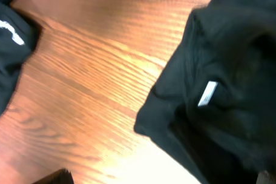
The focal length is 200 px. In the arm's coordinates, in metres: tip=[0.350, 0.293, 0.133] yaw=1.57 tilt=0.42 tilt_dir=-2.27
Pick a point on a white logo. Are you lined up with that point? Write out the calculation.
White logo: at (17, 39)
Where the gripper would land: (202, 123)
Offset right in the image ≈ -0.269 m
Offset up in the image ≈ 0.104 m
Image right, in the arm's axes = (cos(yaw), sin(yaw)) = (cos(1.57), sin(1.57)) = (0.001, 1.000)
Image up, in the arm's axes = (-sin(yaw), cos(yaw)) = (-1.000, 0.001)
Move = offset right × image right + offset up × image up = -0.269 × (0.001, 1.000) + 0.104 × (-1.000, 0.001) = (-0.104, -0.269) m
Target = tip + move = (0.350, 0.293) + (-0.104, -0.269) = (0.246, 0.024) m
Length of the move = √((-0.104)² + (-0.269)²) = 0.288 m
Lined up (within 0.02 m)? 0.288 ≥ 0.02, so no
